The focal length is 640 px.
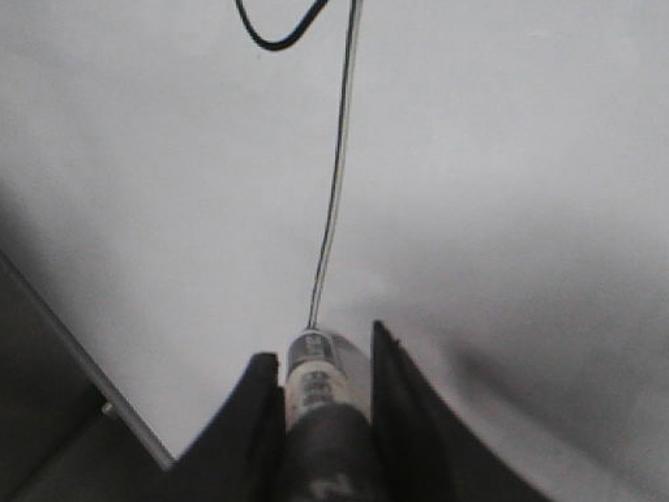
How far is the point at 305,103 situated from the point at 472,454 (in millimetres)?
132

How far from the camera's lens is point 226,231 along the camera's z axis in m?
0.25

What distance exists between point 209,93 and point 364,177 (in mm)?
72

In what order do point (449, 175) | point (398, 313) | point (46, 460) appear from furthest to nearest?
point (46, 460) > point (398, 313) > point (449, 175)

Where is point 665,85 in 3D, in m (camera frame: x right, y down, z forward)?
(0.060, -0.030, 0.118)

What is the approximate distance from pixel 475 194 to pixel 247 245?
107 mm

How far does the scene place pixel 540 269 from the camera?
0.15m

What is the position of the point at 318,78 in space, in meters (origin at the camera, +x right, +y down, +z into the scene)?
(-0.004, -0.049, 0.182)

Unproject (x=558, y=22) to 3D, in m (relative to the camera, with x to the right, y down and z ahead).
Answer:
(0.045, -0.045, 0.128)

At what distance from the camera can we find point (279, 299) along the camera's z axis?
9.41 inches

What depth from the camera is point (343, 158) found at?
187mm

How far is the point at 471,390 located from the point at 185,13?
15.1cm

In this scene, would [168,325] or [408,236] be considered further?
[168,325]

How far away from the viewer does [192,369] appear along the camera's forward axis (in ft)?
1.03

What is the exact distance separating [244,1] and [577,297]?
126 mm

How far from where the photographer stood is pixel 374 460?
3.20 inches

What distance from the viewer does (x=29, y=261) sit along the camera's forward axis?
0.45 metres

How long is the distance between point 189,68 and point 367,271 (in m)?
0.10

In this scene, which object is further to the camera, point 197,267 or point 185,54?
point 197,267

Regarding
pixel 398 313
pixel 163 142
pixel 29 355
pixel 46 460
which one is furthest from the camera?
pixel 46 460

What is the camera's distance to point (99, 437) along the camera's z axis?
1238 mm

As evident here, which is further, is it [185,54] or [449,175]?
[185,54]

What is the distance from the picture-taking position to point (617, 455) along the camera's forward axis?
0.15 meters
